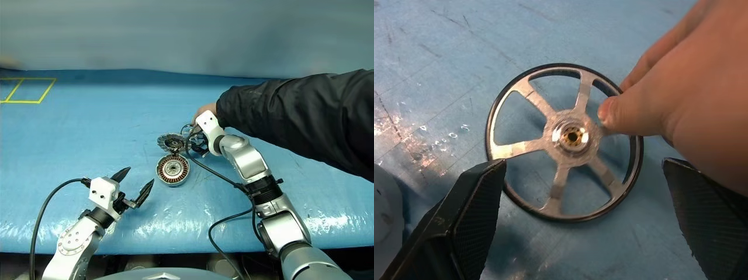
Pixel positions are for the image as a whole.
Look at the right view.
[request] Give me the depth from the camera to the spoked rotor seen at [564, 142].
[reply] Around 11.9 centimetres
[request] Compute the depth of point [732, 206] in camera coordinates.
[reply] Around 6.2 centimetres
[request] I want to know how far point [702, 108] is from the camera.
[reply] Around 6.1 centimetres
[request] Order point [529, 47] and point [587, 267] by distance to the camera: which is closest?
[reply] Point [587, 267]
